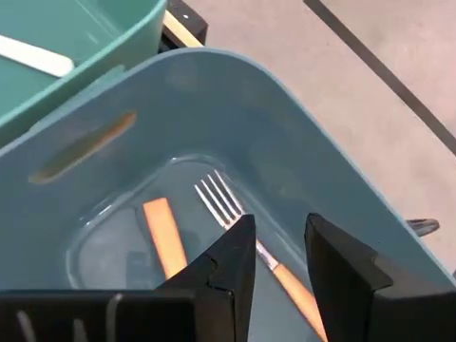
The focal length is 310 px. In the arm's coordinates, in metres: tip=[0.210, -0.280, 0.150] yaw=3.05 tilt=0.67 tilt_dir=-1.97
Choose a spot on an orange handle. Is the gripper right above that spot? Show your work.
Orange handle: at (158, 212)
Where the gripper would land: (224, 245)
Error right in the picture ≈ -0.053 m
Error up in the picture ≈ 0.023 m
Picture right, in the arm's axes = (cos(yaw), sin(yaw)) = (cos(3.05), sin(3.05)) = (-0.996, 0.091)
Picture up, in the arm's axes = (-sin(yaw), cos(yaw)) = (-0.091, -0.996)
Move = error right · picture right + error up · picture up = -0.053 · (-0.996, 0.091) + 0.023 · (-0.091, -0.996) = (0.051, -0.028) m
New position = tip + move = (0.210, -0.280) + (0.051, -0.028) = (0.261, -0.308) m
Length of the move = √(0.051² + (-0.028)²) = 0.058 m
Lined up (within 0.02 m)? 0.058 ≥ 0.02, so no
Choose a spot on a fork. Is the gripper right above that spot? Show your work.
Fork: at (304, 299)
Where the gripper would land: (224, 245)
Error right in the picture ≈ 0.065 m
Error up in the picture ≈ -0.041 m
Picture right, in the arm's axes = (cos(yaw), sin(yaw)) = (cos(3.05), sin(3.05)) = (-0.996, 0.091)
Picture up, in the arm's axes = (-sin(yaw), cos(yaw)) = (-0.091, -0.996)
Move = error right · picture right + error up · picture up = 0.065 · (-0.996, 0.091) + (-0.041) · (-0.091, -0.996) = (-0.061, 0.047) m
New position = tip + move = (0.210, -0.280) + (-0.061, 0.047) = (0.149, -0.233) m
Length of the move = √((-0.061)² + 0.047²) = 0.077 m
Lined up (within 0.02 m)? 0.077 ≥ 0.02, so no
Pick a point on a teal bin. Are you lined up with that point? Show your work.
Teal bin: at (198, 115)
Where the gripper would land: (224, 245)
Error right in the picture ≈ -0.029 m
Error up in the picture ≈ 0.079 m
Picture right, in the arm's axes = (cos(yaw), sin(yaw)) = (cos(3.05), sin(3.05)) = (-0.996, 0.091)
Picture up, in the arm's axes = (-sin(yaw), cos(yaw)) = (-0.091, -0.996)
Move = error right · picture right + error up · picture up = -0.029 · (-0.996, 0.091) + 0.079 · (-0.091, -0.996) = (0.022, -0.081) m
New position = tip + move = (0.210, -0.280) + (0.022, -0.081) = (0.232, -0.361) m
Length of the move = √(0.022² + (-0.081)²) = 0.084 m
Lined up (within 0.02 m)? 0.084 ≥ 0.02, so no
